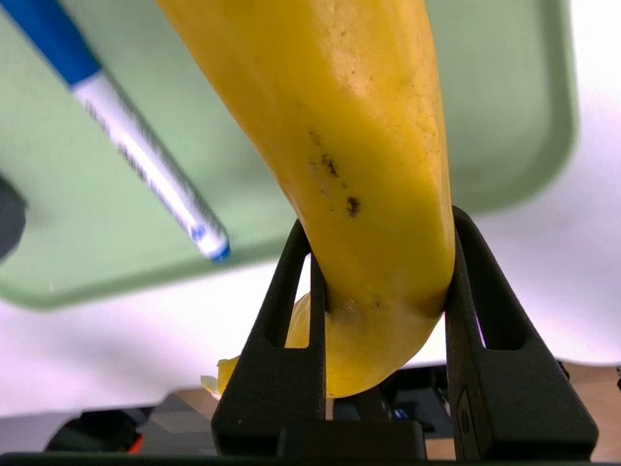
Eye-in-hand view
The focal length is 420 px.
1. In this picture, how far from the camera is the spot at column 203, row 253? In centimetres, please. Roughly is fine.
24
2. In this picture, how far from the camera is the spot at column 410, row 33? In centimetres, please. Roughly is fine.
6
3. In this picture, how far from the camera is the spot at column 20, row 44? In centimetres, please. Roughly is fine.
19
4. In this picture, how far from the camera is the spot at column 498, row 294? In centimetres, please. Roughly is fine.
9
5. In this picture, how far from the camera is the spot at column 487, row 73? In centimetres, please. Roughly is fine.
16
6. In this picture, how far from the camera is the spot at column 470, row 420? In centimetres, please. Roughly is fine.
7
